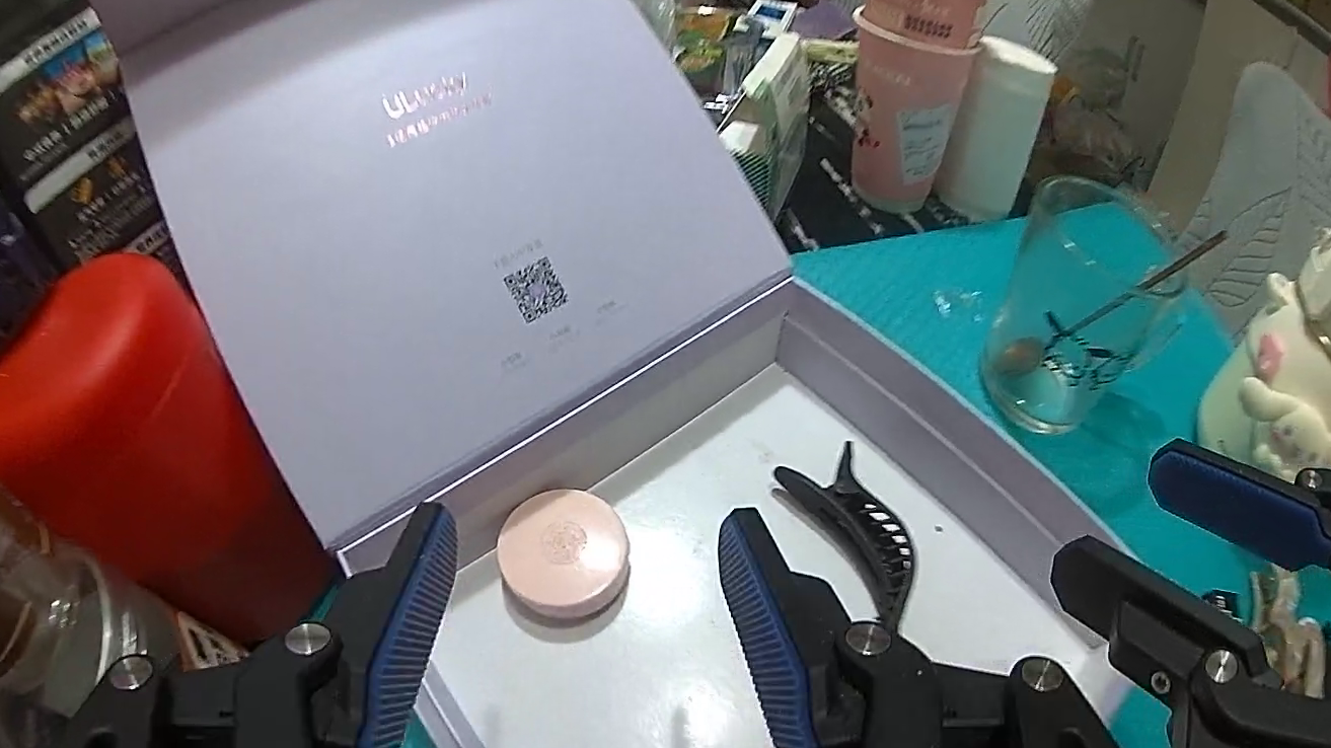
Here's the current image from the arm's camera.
the round pink compact aperture needed	2 inches
the red canister seen at x=119, y=422–the open lilac box seen at x=1001, y=462 distance	12 inches
range the black hair clip seen at x=869, y=533 to the round pink compact seen at x=565, y=569	5 inches
